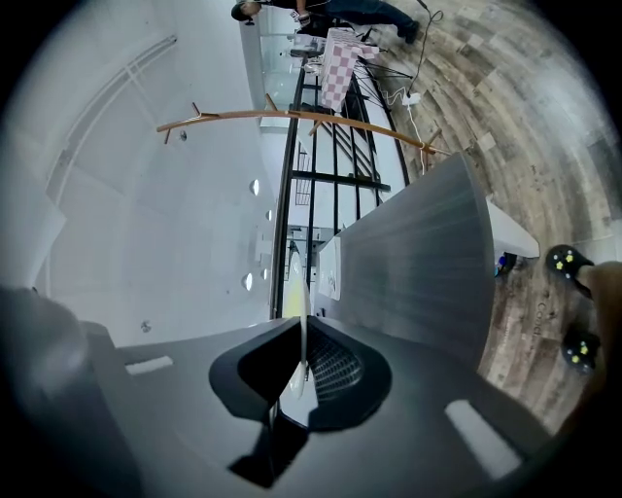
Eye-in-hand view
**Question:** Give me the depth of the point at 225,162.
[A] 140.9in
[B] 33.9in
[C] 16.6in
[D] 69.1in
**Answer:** [A]

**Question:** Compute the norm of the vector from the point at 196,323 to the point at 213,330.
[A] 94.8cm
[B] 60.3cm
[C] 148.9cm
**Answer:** [B]

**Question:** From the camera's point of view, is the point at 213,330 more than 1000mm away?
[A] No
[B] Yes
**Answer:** [B]

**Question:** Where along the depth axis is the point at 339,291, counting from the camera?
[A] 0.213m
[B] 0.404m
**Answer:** [B]

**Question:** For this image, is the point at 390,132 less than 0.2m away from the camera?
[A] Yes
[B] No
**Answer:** [B]

